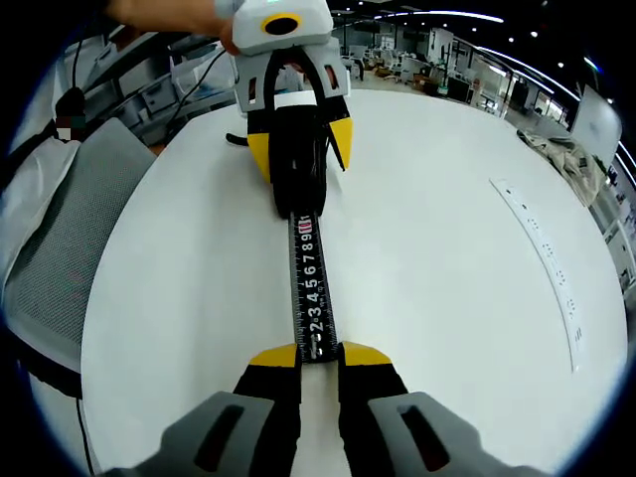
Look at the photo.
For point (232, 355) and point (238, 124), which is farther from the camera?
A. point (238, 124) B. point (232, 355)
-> A.
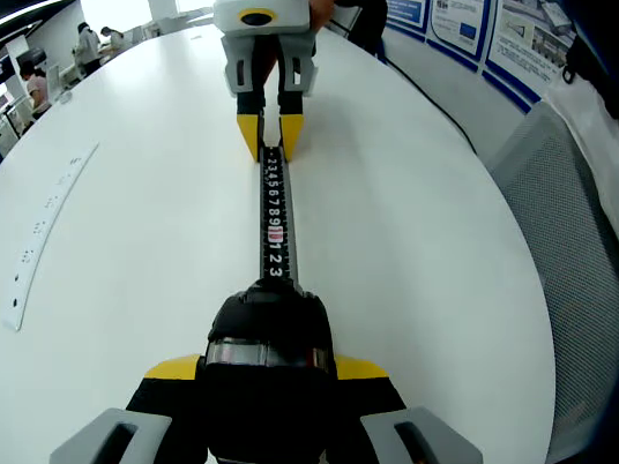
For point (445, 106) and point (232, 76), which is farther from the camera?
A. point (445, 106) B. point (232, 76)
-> A.
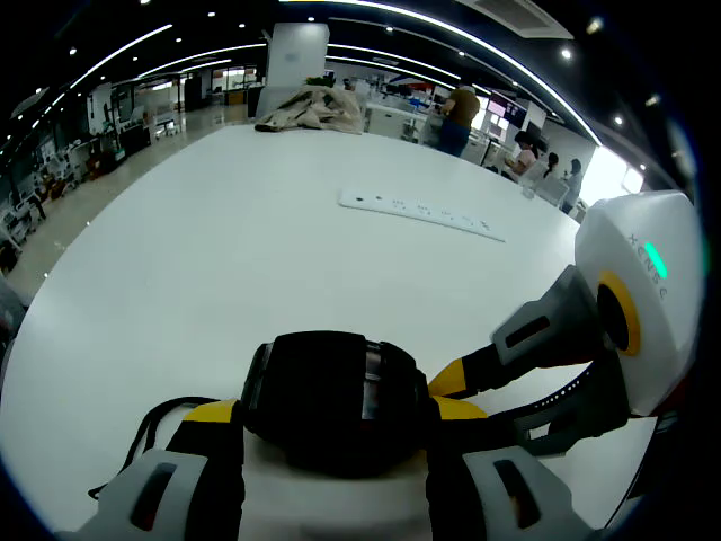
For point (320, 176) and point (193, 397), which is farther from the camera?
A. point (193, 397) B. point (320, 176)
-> B.
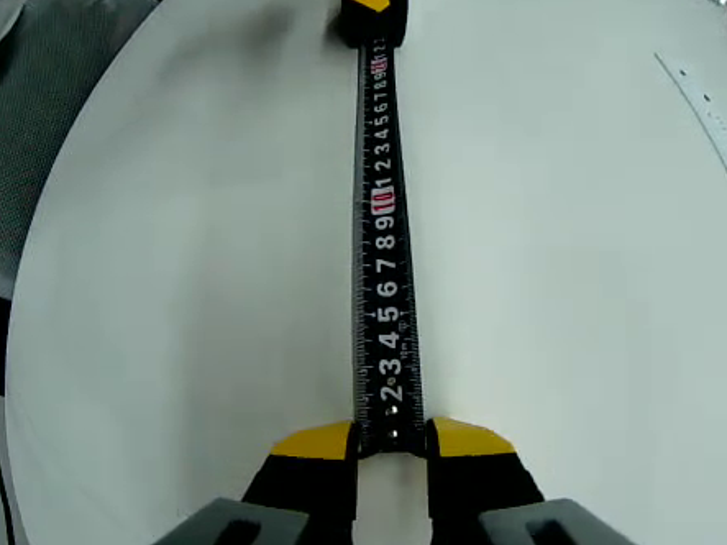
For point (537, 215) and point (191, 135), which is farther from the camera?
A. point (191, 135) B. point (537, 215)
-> A.
